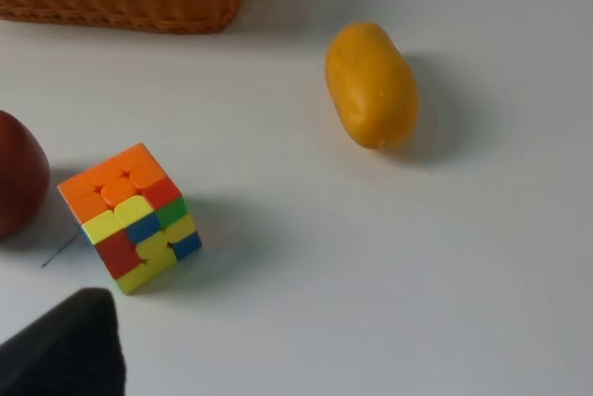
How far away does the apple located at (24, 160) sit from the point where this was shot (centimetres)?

42.4

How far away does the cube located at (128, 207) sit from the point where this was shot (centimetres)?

38.5

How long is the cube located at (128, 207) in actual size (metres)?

0.075

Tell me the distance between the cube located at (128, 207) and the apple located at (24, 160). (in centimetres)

8.9

